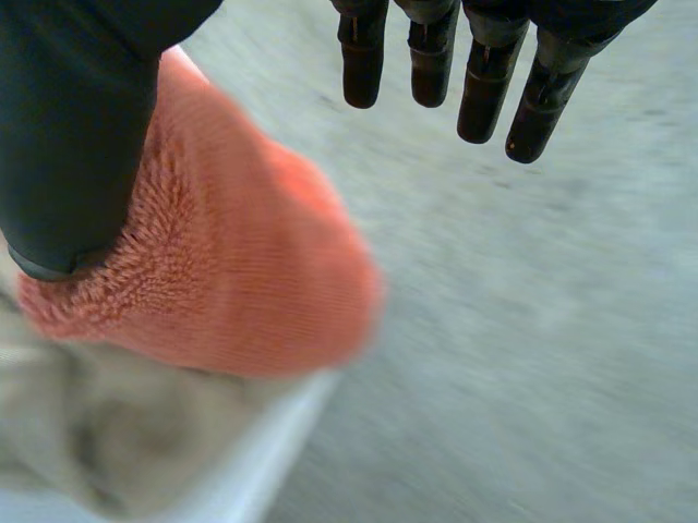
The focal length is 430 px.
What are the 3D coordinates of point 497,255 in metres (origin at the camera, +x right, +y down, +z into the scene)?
(0.201, -0.003, 0.566)

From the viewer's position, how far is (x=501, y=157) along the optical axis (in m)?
0.534

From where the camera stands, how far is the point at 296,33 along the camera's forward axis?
56.0cm

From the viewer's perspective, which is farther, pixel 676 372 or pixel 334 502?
pixel 334 502

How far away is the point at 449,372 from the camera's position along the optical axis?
62.6 centimetres

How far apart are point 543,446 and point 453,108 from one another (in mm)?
491

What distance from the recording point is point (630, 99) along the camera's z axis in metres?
0.482

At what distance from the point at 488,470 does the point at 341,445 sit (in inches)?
9.13

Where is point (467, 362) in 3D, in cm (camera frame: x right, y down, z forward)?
(17.5, 15.0, 61.5)

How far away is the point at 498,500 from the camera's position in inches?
25.96

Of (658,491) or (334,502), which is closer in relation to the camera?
(658,491)

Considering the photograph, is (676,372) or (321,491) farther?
(321,491)

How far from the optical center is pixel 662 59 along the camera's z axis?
1.527ft

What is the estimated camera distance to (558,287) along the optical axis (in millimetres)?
556

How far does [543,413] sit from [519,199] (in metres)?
0.307

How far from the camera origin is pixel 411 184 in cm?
57.2

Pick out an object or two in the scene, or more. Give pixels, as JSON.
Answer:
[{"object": "beige cloth", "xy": [98, 424]}, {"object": "orange towel", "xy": [250, 272]}]

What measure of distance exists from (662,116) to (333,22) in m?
0.404
